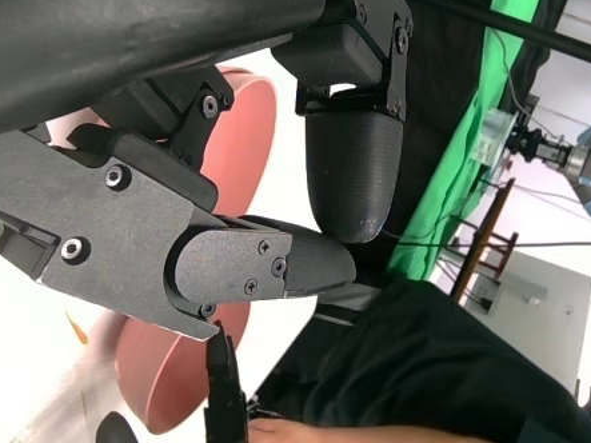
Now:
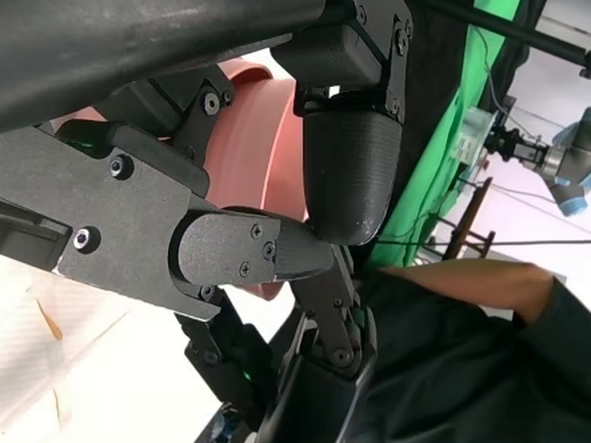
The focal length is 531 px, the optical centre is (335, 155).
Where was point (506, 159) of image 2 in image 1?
[528, 160]
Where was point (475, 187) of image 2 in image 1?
[498, 188]
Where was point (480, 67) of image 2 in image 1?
[499, 68]
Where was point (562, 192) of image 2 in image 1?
[587, 193]
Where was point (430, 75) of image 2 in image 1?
[448, 77]
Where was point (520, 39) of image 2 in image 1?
[538, 40]
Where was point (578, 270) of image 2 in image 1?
out of view
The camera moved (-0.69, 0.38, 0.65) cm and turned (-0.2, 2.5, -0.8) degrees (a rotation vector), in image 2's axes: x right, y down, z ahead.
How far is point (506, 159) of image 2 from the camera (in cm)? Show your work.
In image 1: (528, 160)
Lens distortion: small
Without the rotation = (528, 160) rotated by (0.2, -2.5, 0.8) degrees = (502, 161)
Parallax in x = 502 - 506 = -4 px, too small to triangulate
Estimated depth ≈ 132.0 cm
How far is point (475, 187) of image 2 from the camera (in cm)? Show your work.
In image 1: (498, 188)
Lens distortion: small
Without the rotation = (498, 188) rotated by (0.2, -2.5, 0.8) degrees = (472, 188)
Parallax in x = 472 - 475 = -3 px, too small to triangulate
Estimated depth ≈ 143.2 cm
